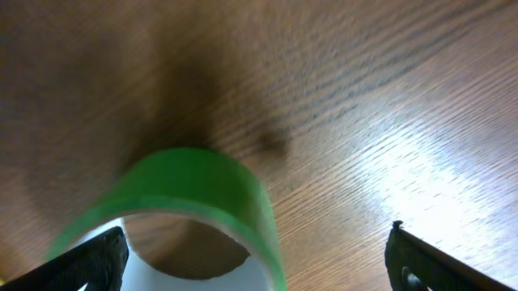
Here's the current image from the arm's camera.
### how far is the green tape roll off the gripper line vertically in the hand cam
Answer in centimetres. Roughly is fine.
up: 2 centimetres

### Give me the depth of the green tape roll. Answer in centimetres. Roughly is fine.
10 centimetres

